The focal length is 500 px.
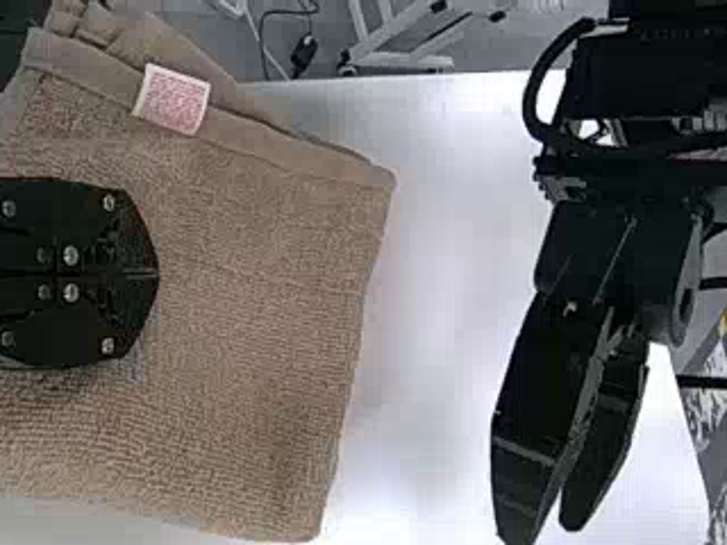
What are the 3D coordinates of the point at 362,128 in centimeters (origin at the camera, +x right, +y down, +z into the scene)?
(-0.1, -9.7, 33.2)

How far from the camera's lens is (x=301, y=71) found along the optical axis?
4.450 feet

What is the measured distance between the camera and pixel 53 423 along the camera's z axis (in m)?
0.17

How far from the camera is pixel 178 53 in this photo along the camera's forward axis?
225 millimetres

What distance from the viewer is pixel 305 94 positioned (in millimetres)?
302

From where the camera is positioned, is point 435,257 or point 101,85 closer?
point 101,85

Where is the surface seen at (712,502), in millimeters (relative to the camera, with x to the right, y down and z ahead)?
(2143, 1425, 3217)

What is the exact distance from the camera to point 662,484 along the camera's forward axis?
0.57m

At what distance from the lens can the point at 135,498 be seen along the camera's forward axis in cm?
18.0

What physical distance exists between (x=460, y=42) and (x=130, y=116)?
193.7 cm

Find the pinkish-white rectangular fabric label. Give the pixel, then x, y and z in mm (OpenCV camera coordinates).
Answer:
[173, 101], at (-87, -79, 219)

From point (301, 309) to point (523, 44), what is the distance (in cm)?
238.4

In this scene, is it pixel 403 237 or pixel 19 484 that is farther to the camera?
pixel 403 237

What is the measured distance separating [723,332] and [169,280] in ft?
14.90

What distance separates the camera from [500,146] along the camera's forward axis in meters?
0.45

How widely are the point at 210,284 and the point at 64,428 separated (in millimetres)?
80

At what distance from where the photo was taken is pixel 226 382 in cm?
21.2

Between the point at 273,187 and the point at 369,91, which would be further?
the point at 369,91
